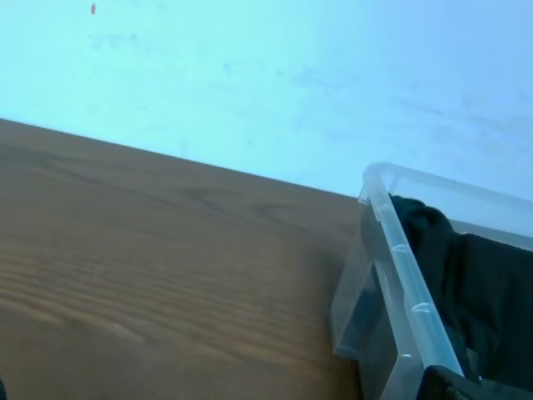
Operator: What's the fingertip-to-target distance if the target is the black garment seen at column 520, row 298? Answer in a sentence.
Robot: The gap from the gripper tips to the black garment seen at column 520, row 298 is around 20.8 centimetres.
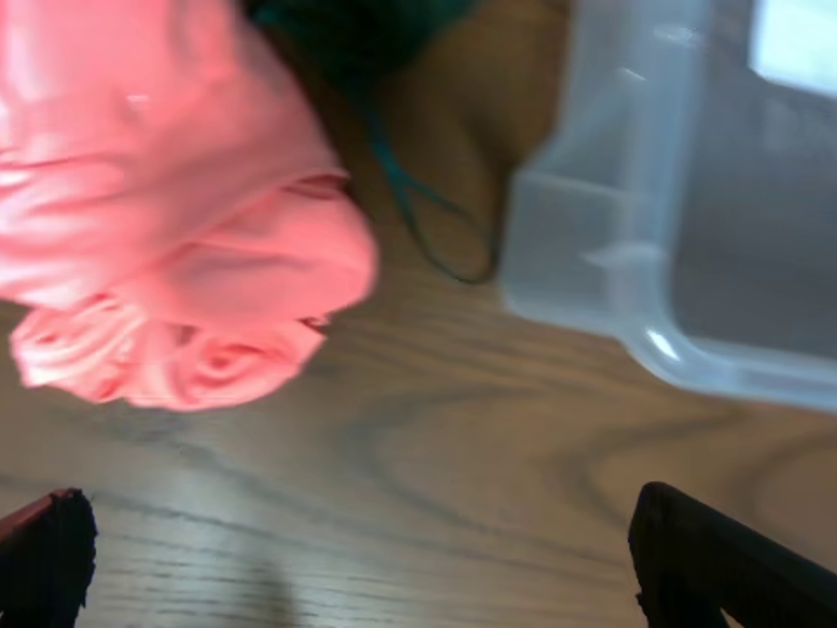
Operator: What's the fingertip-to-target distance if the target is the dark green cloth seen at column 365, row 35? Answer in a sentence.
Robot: The gap from the gripper tips to the dark green cloth seen at column 365, row 35 is around 19.2 centimetres.
